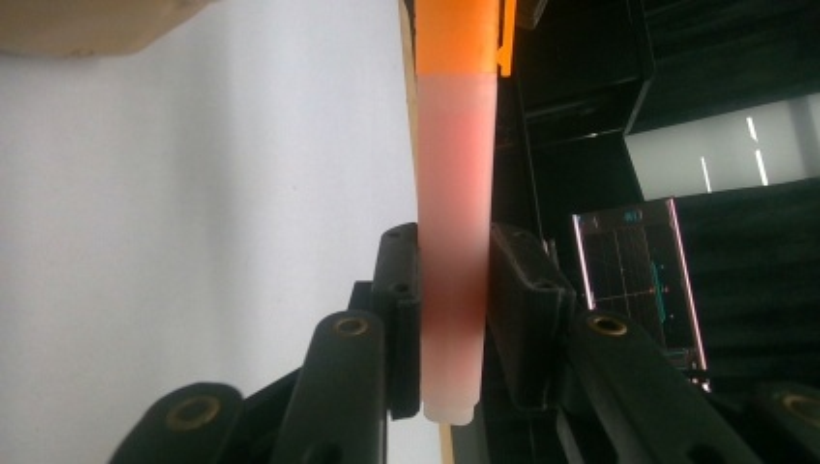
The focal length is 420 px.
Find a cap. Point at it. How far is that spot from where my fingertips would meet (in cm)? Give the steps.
Where the fingertips would meet: at (444, 256), depth: about 11.2 cm
Cap: at (457, 35), depth: about 8.7 cm
Forward = object depth - fingertip depth = 8.7 - 11.2 = -2.5 cm
Right of the fingertips: about 0.1 cm
Down from the fingertips: about -4.7 cm
Total distance = sqrt(forward^2 + right^2 + down^2) = sqrt((-2.5)^2 + 0.1^2 + (-4.7)^2) = 5.3 cm
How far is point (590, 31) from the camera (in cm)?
130.6
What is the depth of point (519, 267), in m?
0.081
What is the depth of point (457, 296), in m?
0.091
